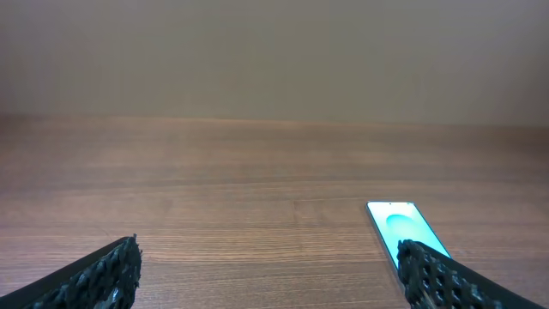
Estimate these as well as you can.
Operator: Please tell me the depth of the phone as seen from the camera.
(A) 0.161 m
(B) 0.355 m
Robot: B
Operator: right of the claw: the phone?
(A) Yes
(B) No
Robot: A
